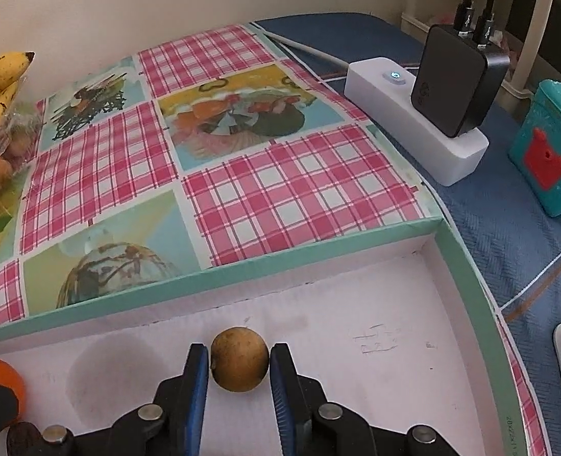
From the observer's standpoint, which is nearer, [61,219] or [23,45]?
[61,219]

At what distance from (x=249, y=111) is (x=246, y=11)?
0.220 meters

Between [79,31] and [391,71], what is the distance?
32.8 cm

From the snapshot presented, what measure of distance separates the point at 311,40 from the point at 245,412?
1.143 ft

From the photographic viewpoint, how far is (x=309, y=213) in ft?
0.556

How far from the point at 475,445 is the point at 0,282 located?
0.995 feet

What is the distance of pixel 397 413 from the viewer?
0.118 meters

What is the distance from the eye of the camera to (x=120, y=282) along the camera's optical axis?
151mm

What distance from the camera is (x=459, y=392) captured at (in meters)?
0.121

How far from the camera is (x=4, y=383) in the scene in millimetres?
97

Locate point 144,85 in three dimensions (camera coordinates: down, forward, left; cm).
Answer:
(-14.5, 26.4, 12.6)

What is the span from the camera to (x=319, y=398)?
8.3 centimetres

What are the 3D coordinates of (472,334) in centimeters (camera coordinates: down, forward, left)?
(4.7, 12.5, -9.5)

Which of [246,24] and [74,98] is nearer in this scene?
[74,98]

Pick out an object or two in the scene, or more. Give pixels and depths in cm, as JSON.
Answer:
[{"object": "power strip", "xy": [411, 116], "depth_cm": 19.0}, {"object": "tray floor", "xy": [391, 310], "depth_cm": 14.5}, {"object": "round brown fruit", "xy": [239, 365], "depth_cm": 11.0}]

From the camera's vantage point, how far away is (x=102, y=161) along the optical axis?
0.656 feet

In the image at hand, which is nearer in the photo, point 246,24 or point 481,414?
point 481,414

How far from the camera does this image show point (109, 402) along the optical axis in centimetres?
11.8
